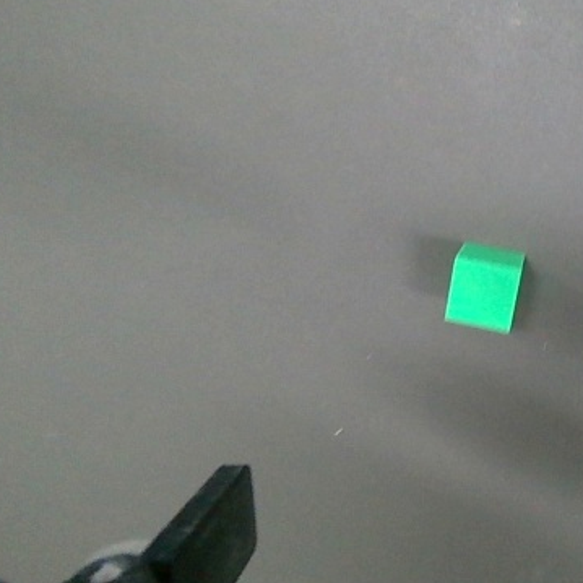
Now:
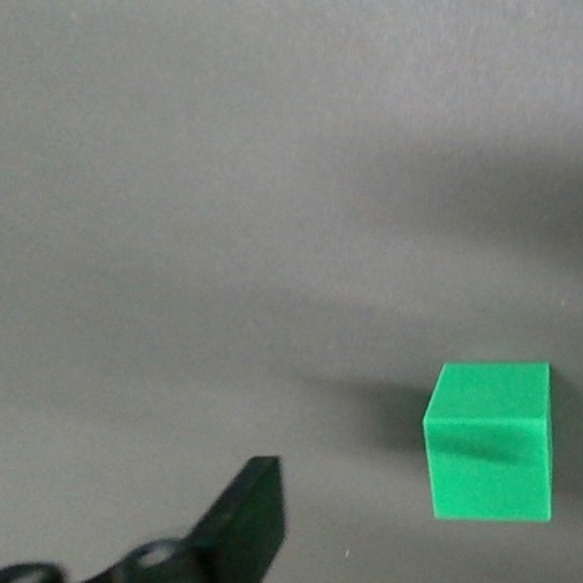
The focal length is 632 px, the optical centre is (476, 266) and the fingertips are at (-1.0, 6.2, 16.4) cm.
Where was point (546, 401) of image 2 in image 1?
[521, 268]
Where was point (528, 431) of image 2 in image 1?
[508, 276]
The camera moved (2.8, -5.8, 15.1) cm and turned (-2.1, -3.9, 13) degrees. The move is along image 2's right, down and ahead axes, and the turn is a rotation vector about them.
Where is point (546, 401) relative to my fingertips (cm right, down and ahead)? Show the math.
In image 1: (521, 268)
Lens distortion: small
Corrected for the turn = (521, 268) rotated by (2.1, 3.9, -13) degrees = (561, 230)
Shift in y = 230 - 401 = -171 px
Pixels from centre = 230 - 266 = -36 px
Depth = (focal length * move down - pixels from centre * move ahead) / shift = (632 * (-5.8) - (-36) * 15.1) / (-171) = (-3665.6 - (-543.6)) / (-171) = -3122 / (-171) = 18.3 cm
Right of the camera = (x - centre x) * depth / focal length = (546 - 476) * 18.3 / 632 = 2.0 cm
Down from the camera = (y - centre y) * depth / focal length = (401 - 266) * 18.3 / 632 = 3.9 cm
From the fingertips = (right, down, depth) - fingertips = (2.0, 3.9, 18.3) - (-1.0, 6.2, 16.4) = (3.0, -2.3, 1.9) cm
If I closed now, would that point be between the fingertips? no
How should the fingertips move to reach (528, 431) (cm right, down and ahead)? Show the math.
In image 1: (508, 276)
Lens distortion: small
Corrected for the turn = (508, 276) rotated by (2.1, 3.9, -13) degrees = (550, 241)
Shift in y = 241 - 431 = -190 px
Pixels from centre = 241 - 266 = -25 px
Depth = (focal length * move down - pixels from centre * move ahead) / shift = (632 * (-5.8) - (-25) * 15.1) / (-190) = (-3665.6 - (-377.5)) / (-190) = -3288.1 / (-190) = 17.3 cm
Right of the camera = (x - centre x) * depth / focal length = (528 - 476) * 17.3 / 632 = 1.4 cm
Down from the camera = (y - centre y) * depth / focal length = (431 - 266) * 17.3 / 632 = 4.5 cm
From the fingertips = (right, down, depth) - fingertips = (1.4, 4.5, 17.3) - (-1.0, 6.2, 16.4) = (2.4, -1.7, 0.9) cm
If I closed now, would that point be between the fingertips? maybe
